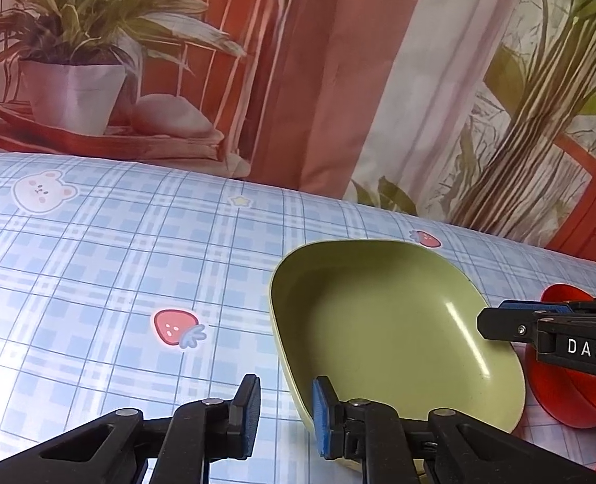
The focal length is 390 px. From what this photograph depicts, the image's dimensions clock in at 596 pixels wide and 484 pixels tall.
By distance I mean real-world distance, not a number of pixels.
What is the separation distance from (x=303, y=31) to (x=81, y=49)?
0.226 m

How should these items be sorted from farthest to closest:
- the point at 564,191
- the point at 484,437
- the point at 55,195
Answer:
the point at 564,191 > the point at 55,195 > the point at 484,437

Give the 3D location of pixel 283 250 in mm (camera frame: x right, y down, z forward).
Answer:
(-10, 6, 274)

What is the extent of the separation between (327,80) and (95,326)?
30.6 cm

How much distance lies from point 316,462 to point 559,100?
0.419 meters

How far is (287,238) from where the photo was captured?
287 millimetres

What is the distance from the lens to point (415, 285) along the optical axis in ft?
0.803

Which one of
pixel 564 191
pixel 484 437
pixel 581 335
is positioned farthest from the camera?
pixel 564 191

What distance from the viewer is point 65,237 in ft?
0.769

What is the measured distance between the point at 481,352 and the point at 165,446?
20.2 centimetres

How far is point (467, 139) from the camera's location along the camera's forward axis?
1.279ft

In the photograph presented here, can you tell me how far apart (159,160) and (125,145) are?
1.71 inches

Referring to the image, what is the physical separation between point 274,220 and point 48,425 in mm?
210

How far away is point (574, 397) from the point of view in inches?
7.17

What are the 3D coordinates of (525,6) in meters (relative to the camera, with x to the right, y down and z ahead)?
(0.222, -0.240, 0.285)

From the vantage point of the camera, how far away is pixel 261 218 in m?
0.297

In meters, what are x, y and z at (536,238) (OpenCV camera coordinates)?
(0.317, -0.014, 0.453)

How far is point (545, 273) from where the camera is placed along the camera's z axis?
0.353 m

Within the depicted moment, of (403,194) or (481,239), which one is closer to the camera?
(481,239)

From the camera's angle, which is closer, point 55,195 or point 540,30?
point 55,195

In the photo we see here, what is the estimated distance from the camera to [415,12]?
12.21 inches

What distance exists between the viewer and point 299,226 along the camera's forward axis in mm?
301

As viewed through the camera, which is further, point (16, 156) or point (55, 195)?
point (16, 156)
